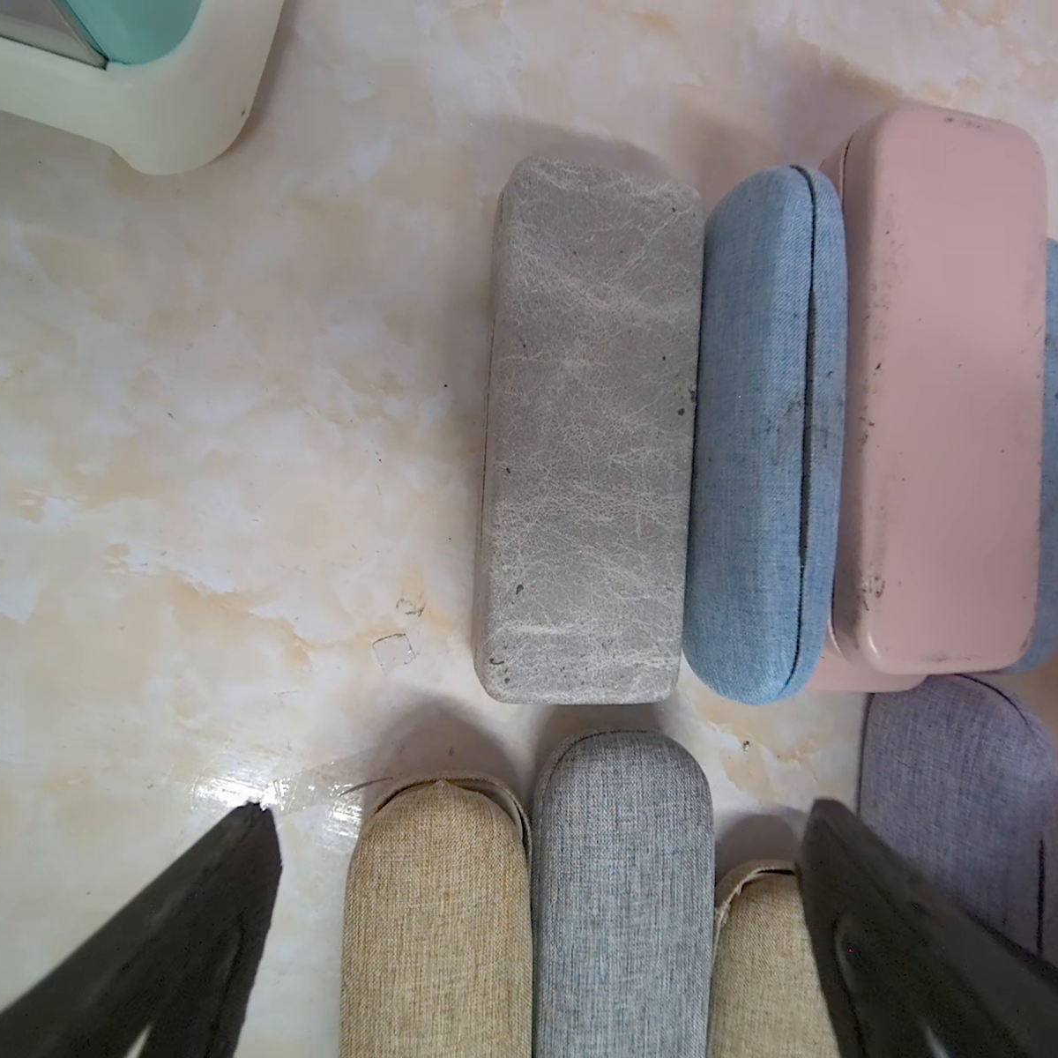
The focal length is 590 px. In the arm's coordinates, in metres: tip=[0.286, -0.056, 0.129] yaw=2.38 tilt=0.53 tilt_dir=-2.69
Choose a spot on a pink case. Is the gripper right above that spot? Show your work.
Pink case: at (937, 174)
Where the gripper would land: (461, 673)
Gap right in the image ≈ 0.134 m
Gap up in the image ≈ 0.146 m
Image right, in the arm's axes = (cos(yaw), sin(yaw)) = (cos(2.38), sin(2.38)) = (-0.724, 0.690)
Image up, in the arm's axes = (-sin(yaw), cos(yaw)) = (-0.690, -0.724)
Move = gap right · image right + gap up · image up = 0.134 · (-0.724, 0.690) + 0.146 · (-0.690, -0.724) = (-0.198, -0.013) m
Target = tip + move = (0.286, -0.056) + (-0.198, -0.013) = (0.088, -0.069) m
Distance to move = √((-0.198)² + (-0.013)²) = 0.198 m
Lined up (within 0.02 m)? 0.198 ≥ 0.02, so no
